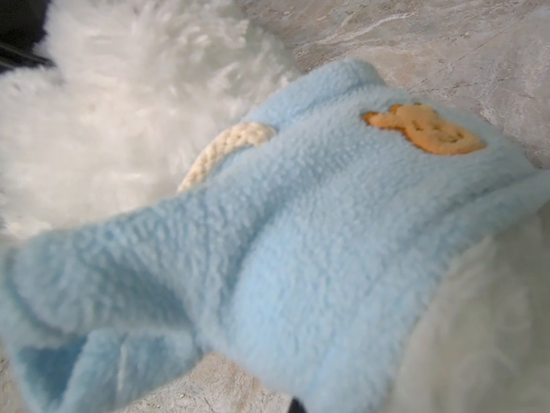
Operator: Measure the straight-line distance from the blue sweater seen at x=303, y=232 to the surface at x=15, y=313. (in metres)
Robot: 0.050 metres
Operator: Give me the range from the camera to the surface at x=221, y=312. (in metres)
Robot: 0.065 metres
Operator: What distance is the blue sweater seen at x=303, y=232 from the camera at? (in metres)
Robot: 0.061 metres
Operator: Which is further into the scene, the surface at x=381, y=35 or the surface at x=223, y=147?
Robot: the surface at x=381, y=35
